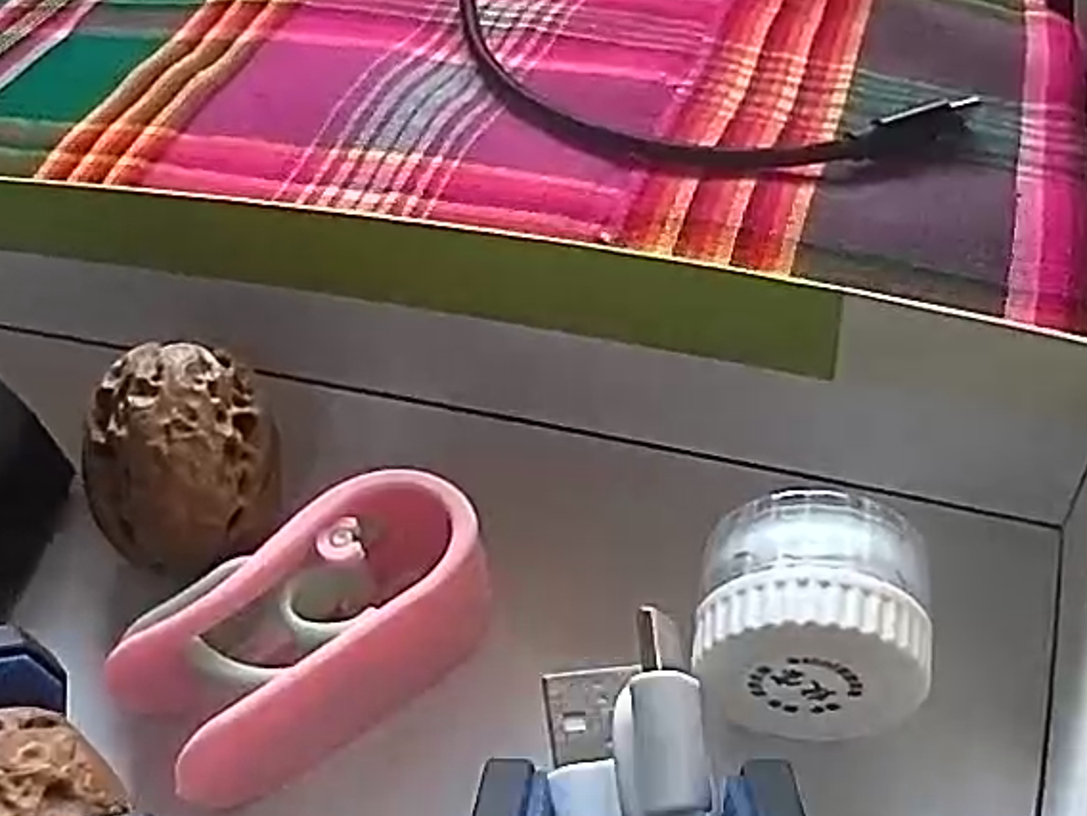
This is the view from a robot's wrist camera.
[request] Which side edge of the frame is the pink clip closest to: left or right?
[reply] left
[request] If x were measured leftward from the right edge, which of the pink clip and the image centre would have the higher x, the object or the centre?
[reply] the object
